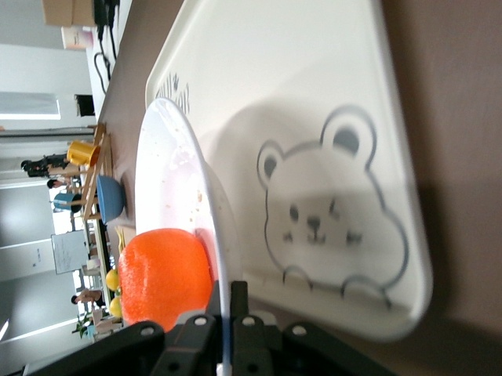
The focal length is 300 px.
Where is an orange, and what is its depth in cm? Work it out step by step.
Pixel: (166, 282)
Endpoints: (120, 283), (209, 276)
Size in the image = √((209 − 120)² + (283 − 276)²) = 89 px
Physical size ≈ 5.4 cm
Depth = focal length × physical size ÷ size in the image = 300 × 5.4 ÷ 89 = 18.2 cm
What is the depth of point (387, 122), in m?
0.138
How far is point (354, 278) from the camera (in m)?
0.166
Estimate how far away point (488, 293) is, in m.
0.115
